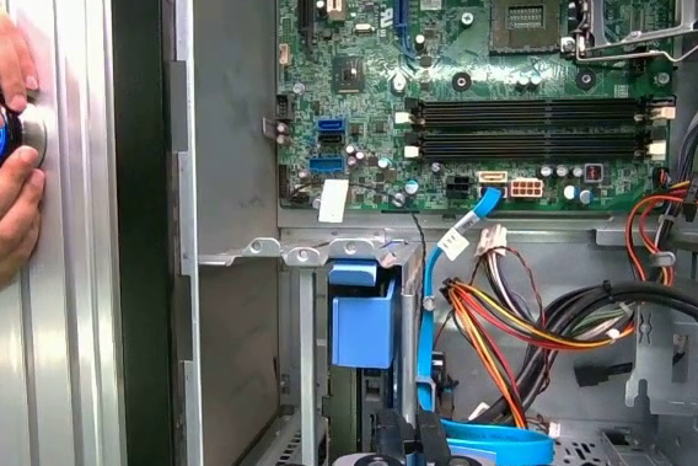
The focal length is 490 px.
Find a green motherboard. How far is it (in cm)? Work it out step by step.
Location: (434, 89)
Edges: (279, 77), (672, 77)
Apparent span = 672 - 279 = 393 px
Physical span ≈ 24.3 cm
Distance = focal length × physical span / apparent span = 490 × 24.3 / 393 = 30.3 cm
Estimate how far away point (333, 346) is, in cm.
18.0
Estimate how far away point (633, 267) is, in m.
0.289
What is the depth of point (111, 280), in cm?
36.9
